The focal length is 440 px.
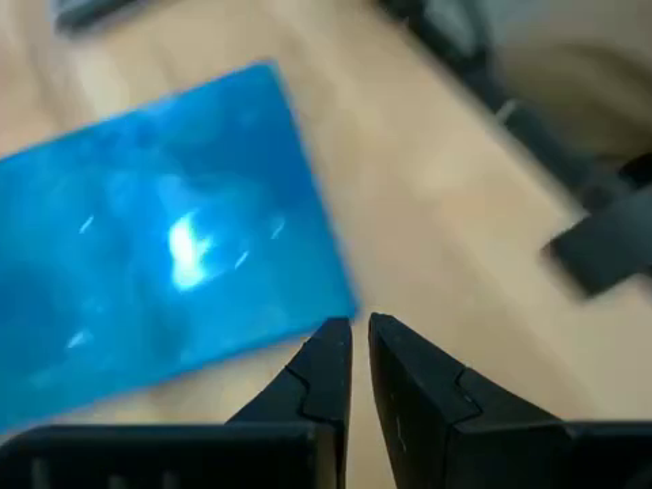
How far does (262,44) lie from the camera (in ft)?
0.790

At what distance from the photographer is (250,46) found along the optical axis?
24.1 cm

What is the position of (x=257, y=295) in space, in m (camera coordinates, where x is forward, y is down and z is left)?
(0.171, 0.020, 0.027)

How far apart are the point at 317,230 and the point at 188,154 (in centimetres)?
7.6

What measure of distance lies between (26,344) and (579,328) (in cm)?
21.8

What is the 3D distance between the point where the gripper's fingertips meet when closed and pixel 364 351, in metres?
0.063

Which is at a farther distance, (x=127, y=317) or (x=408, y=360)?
(x=127, y=317)

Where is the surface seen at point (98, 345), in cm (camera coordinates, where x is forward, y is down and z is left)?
(17.2, 4.1, 9.1)

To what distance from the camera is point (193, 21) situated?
0.258 m

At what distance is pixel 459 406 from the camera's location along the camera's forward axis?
62 millimetres

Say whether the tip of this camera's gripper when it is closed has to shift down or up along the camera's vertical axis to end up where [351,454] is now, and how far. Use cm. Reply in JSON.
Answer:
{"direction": "down", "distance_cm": 5.5}

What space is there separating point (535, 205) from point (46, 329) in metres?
0.209

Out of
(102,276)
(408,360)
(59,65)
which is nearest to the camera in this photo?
(408,360)

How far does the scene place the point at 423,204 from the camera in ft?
0.621

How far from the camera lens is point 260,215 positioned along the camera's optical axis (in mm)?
186

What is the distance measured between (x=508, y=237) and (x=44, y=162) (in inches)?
8.64

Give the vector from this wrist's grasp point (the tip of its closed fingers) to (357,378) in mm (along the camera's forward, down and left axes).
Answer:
(56, 30, -5)

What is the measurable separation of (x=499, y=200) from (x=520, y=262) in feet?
0.092

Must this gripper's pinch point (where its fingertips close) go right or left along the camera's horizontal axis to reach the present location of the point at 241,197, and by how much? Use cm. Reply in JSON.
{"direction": "left", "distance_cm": 4.4}

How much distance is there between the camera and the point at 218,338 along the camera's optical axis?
0.546 feet

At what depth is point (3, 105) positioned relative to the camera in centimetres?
25.7

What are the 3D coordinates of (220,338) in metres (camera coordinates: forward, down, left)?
(0.166, 0.036, 0.040)

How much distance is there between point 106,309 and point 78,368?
25 mm

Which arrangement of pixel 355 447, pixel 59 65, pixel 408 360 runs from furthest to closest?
pixel 59 65
pixel 355 447
pixel 408 360

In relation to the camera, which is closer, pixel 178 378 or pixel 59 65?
pixel 178 378

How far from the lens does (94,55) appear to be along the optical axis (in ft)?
0.854
